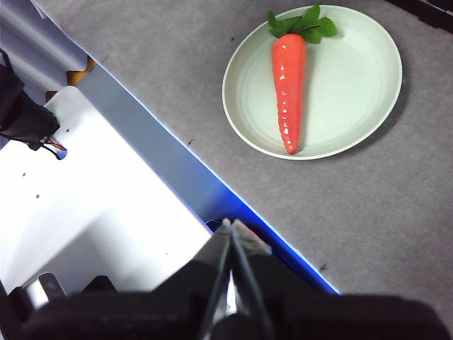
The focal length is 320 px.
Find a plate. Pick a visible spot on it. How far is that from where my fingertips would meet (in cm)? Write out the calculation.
Where the fingertips would meet: at (231, 230), depth ≈ 13.4 cm
Plate: at (354, 78), depth ≈ 36.7 cm
Ahead = object depth - fingertip depth = 36.7 - 13.4 = 23.3 cm
Right of the fingertips ≈ 14.0 cm
Down from the fingertips ≈ -12.9 cm
Total distance = √(ahead² + right² + down²) = √(23.3² + 14.0² + (-12.9)²) = 30.1 cm
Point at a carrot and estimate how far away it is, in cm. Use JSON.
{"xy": [289, 88], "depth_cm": 35.8}
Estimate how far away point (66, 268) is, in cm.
40.4
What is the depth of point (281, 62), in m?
0.364
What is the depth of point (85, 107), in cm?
48.4
